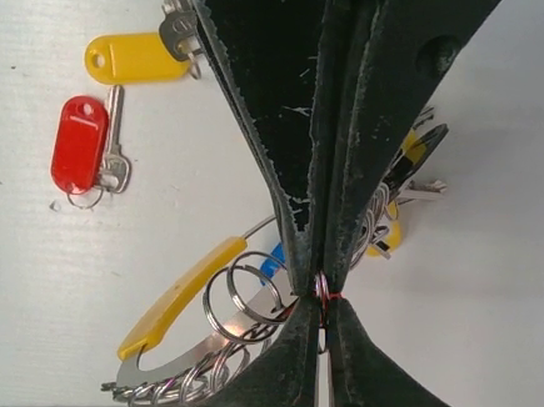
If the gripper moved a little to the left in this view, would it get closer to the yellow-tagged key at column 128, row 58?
yes

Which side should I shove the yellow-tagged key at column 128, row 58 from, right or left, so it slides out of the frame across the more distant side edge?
left

